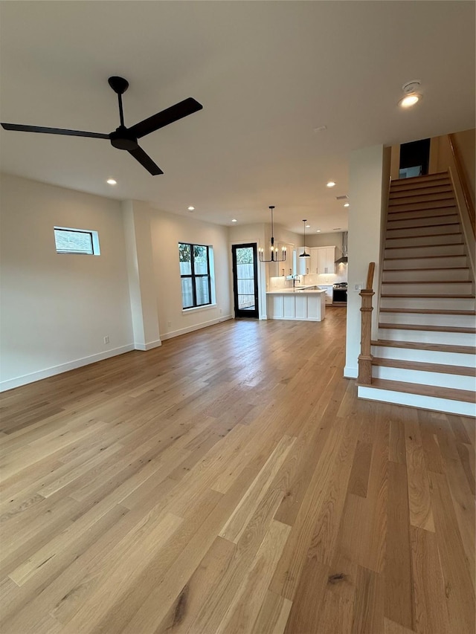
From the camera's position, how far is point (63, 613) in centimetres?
120

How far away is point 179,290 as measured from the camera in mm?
6660

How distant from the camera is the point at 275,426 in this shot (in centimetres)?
260

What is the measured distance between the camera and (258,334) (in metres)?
6.32

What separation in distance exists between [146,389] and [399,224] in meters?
4.99

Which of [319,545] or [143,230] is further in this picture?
[143,230]

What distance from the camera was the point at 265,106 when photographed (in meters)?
2.33

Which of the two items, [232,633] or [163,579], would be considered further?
[163,579]

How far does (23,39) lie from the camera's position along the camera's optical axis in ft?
5.32

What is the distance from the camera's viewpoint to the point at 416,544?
1.44 meters

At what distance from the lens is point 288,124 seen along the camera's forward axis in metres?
2.61

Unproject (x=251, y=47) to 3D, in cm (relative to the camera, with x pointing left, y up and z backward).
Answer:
(-9, 170, -173)

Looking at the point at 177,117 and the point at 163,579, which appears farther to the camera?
the point at 177,117

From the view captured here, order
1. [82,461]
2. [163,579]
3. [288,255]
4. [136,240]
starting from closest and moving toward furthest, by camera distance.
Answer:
1. [163,579]
2. [82,461]
3. [136,240]
4. [288,255]

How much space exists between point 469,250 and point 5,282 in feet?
20.6

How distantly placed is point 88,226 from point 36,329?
1891 mm

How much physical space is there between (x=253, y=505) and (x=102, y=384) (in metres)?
2.90

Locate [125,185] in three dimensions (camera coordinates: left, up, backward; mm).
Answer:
(1738, 2031, -4238)

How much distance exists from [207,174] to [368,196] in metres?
2.15

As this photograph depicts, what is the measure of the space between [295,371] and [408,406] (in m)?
1.49

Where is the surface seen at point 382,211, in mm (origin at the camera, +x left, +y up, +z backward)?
(-1852, 1352, -3518)

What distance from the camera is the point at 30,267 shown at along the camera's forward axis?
154 inches

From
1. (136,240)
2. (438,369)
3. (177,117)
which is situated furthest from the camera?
(136,240)
